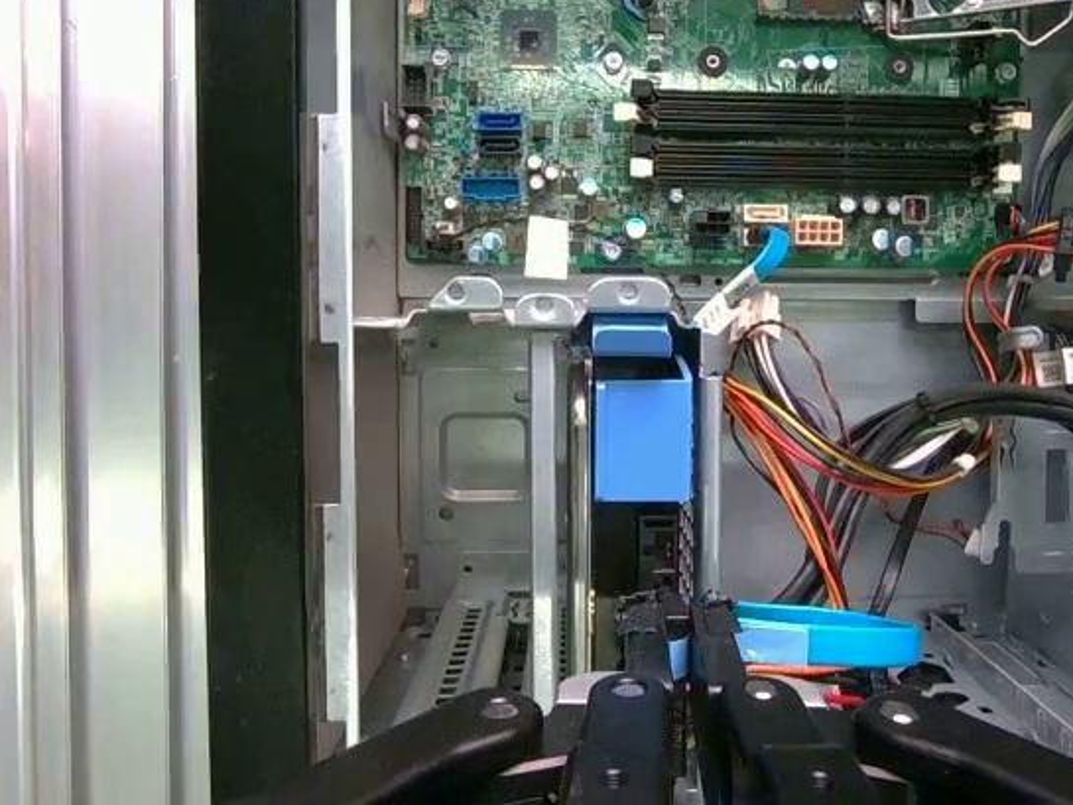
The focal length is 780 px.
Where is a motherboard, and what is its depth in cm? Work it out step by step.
Location: (650, 61)
Edges: (400, 65), (1018, 65)
Size in pixels = 1018 - 400 = 618 px
Physical size: about 24.3 cm
Depth = focal length * physical size / size in pixels = 780 * 24.3 / 618 = 30.7 cm
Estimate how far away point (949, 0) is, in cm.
30.7
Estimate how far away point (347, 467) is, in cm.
15.5
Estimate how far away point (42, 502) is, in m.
0.146
